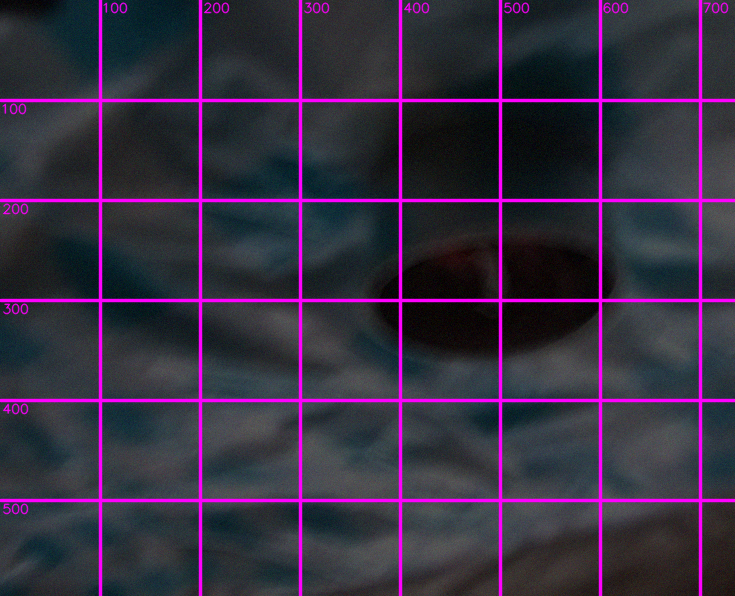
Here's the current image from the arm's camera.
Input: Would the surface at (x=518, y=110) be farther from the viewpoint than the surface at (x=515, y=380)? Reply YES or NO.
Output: NO
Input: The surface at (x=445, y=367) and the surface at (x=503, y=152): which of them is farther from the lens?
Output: surface at (x=445, y=367)
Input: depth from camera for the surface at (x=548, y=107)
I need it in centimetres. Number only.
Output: 22.0
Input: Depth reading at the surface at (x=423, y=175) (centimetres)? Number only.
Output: 23.5
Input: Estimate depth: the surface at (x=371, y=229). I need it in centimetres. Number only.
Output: 25.1
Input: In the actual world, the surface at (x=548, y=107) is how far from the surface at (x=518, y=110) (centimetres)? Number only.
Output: 1.1
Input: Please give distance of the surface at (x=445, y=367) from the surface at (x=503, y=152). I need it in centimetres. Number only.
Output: 16.5
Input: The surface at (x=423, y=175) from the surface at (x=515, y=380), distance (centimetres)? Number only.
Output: 18.9
